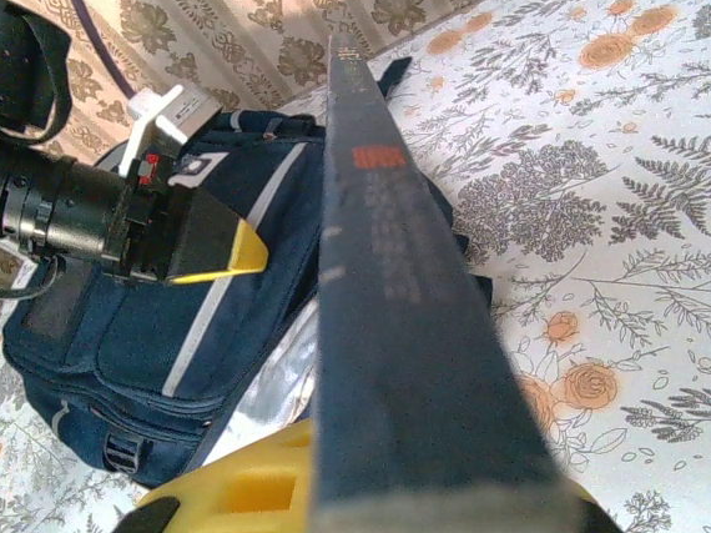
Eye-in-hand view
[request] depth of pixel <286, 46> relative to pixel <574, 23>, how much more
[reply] 180 millimeters
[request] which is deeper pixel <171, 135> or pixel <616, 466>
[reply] pixel <171, 135>
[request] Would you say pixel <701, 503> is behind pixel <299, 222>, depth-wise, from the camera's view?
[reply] nope
